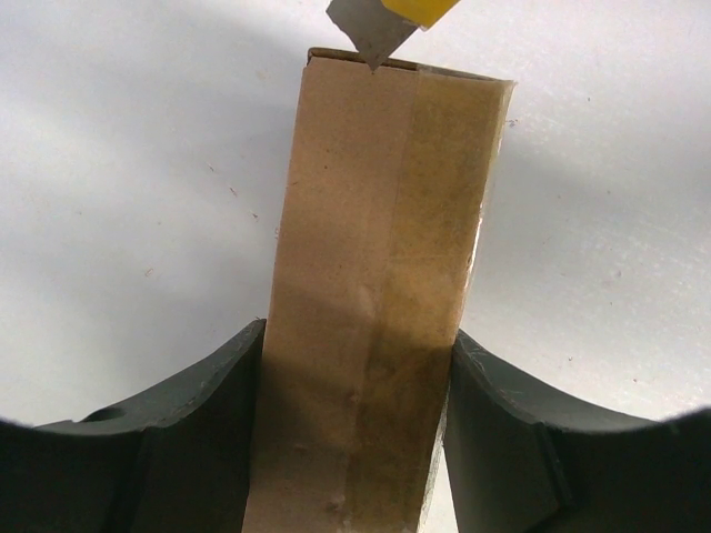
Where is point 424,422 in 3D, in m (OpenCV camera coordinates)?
(0.016, 0.038, 0.108)

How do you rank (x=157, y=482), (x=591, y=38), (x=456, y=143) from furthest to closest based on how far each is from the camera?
(x=591, y=38)
(x=456, y=143)
(x=157, y=482)

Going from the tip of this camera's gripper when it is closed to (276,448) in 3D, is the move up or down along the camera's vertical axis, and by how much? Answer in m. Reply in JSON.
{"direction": "down", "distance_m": 0.028}

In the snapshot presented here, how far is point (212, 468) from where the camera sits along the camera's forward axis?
3.30 inches

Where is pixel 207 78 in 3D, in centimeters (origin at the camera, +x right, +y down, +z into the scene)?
(-6.8, -8.5, 19.1)

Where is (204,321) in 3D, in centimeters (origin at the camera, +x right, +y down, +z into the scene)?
(-7.4, 2.4, 20.4)

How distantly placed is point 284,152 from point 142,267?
8.5 centimetres

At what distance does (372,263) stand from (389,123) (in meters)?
0.033

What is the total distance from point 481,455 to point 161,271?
0.541ft

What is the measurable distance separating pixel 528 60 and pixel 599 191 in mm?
67

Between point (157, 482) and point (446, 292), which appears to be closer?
point (157, 482)

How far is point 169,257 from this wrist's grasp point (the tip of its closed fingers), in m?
0.104

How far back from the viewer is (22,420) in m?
0.211

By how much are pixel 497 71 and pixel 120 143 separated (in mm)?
172

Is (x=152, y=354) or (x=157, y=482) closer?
(x=157, y=482)

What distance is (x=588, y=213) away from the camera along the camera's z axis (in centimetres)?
19.7

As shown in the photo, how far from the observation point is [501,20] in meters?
0.187

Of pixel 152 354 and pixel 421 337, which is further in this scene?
pixel 152 354

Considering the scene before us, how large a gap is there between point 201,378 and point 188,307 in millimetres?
119

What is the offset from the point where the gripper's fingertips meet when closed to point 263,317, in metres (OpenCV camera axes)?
(-0.044, 0.004, 0.054)

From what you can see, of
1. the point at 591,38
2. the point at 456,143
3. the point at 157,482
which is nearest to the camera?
the point at 157,482

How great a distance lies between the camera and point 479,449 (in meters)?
0.096

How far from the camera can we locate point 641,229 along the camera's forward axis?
19.7cm

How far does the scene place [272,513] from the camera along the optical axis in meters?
0.112

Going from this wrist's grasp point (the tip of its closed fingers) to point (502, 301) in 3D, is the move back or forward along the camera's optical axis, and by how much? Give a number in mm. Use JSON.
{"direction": "forward", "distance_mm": 52}

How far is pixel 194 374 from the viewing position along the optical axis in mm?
97

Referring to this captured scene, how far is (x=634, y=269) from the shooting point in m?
0.199
